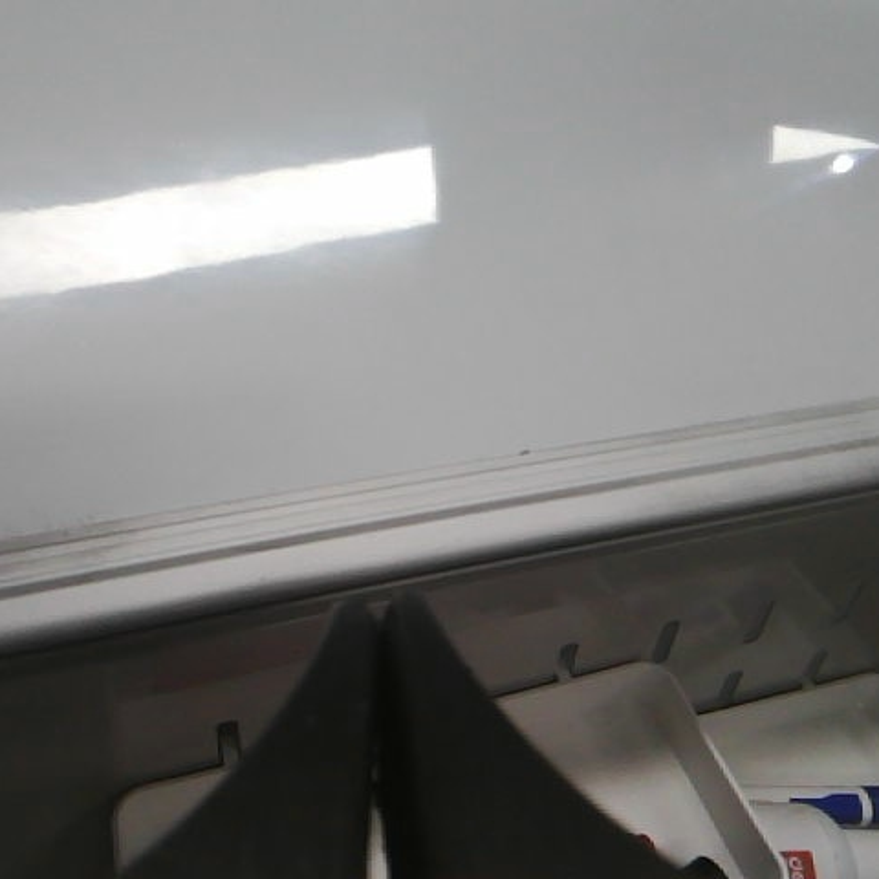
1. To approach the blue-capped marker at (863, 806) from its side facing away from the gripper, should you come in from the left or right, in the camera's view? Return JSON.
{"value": "right"}
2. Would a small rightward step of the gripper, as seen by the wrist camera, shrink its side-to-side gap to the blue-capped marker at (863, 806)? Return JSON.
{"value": "yes"}
